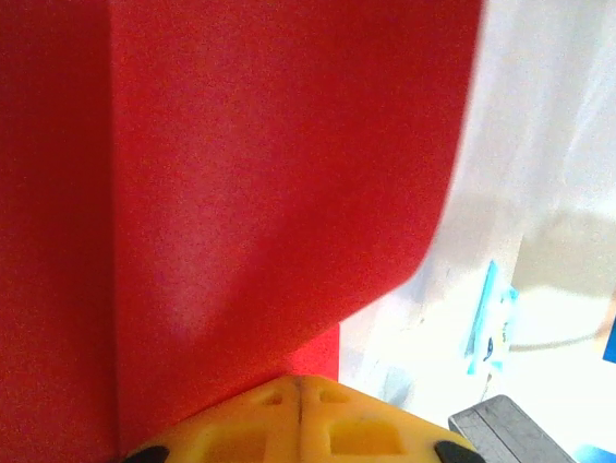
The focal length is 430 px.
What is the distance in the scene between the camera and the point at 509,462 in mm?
132

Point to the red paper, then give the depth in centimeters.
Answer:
(216, 174), 6.6 centimeters

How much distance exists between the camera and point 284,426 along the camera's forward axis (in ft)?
0.226

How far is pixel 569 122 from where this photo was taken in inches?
22.28

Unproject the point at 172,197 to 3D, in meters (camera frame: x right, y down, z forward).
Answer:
(-0.019, -0.005, 0.060)

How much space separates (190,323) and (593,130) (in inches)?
25.08

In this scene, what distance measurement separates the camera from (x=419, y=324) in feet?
0.643

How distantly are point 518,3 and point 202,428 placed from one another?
26.0 centimetres

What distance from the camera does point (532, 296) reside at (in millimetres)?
619

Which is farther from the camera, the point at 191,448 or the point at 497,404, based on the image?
the point at 497,404

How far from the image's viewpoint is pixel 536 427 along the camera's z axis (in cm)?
14.1

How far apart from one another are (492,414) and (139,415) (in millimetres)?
131

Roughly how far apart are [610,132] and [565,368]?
0.323 metres

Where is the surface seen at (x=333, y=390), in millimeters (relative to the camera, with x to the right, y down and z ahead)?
(5, 30, 82)

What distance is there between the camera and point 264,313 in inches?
3.30

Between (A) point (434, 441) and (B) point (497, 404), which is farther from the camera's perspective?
(B) point (497, 404)

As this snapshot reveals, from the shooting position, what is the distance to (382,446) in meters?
0.071

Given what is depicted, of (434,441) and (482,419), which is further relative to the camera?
(482,419)
